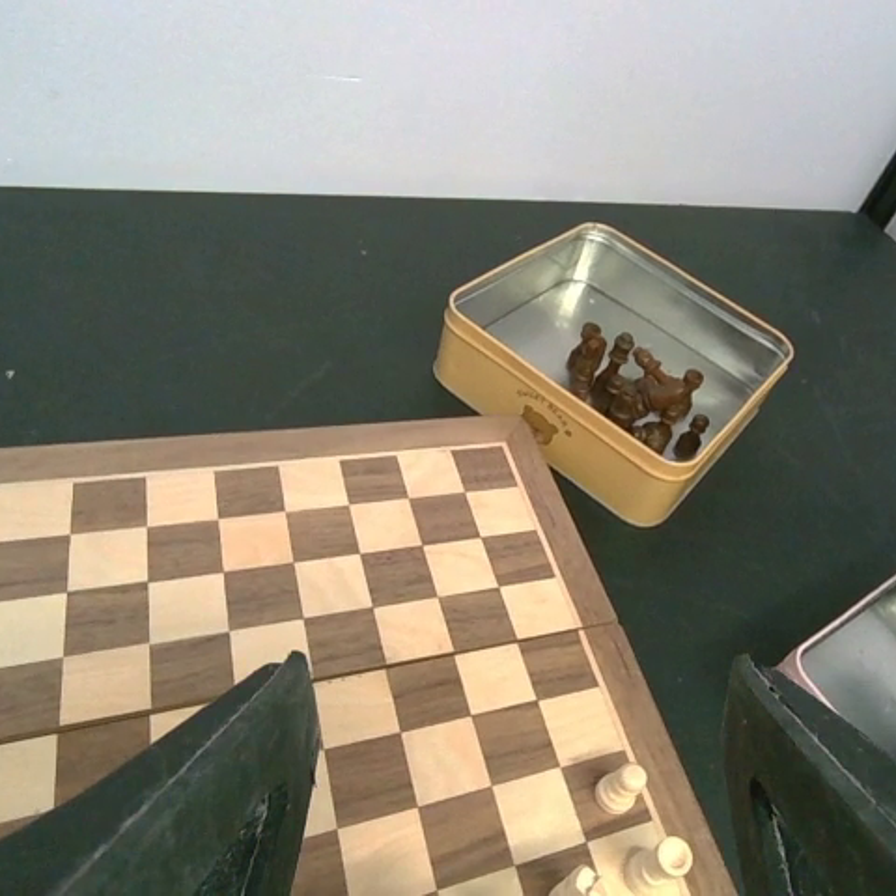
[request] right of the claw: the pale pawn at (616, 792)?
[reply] yes
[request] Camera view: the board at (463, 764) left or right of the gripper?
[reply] left
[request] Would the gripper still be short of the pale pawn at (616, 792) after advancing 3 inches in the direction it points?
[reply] yes
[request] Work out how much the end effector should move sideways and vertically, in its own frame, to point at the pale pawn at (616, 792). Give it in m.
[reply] 0.037 meters right / 0.173 meters down
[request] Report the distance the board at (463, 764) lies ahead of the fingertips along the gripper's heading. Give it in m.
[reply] 0.139 meters
